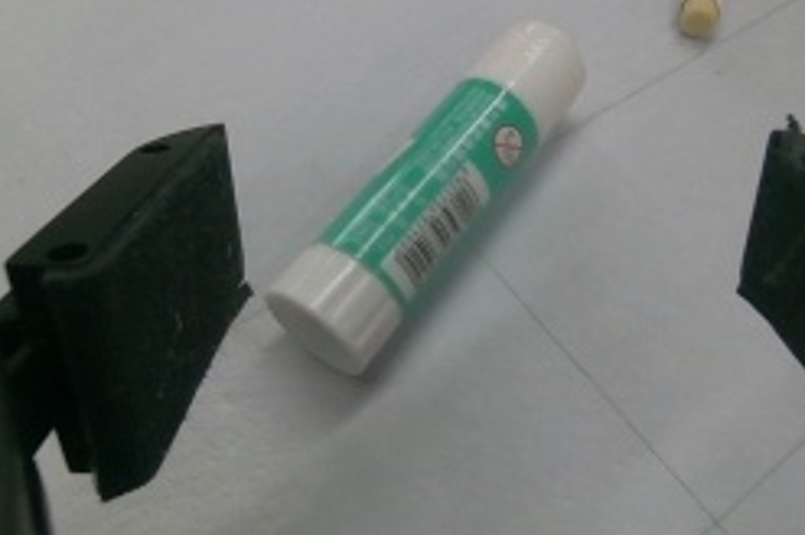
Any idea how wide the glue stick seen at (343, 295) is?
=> 2.2 cm.
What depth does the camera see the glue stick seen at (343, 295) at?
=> 13.8 cm.
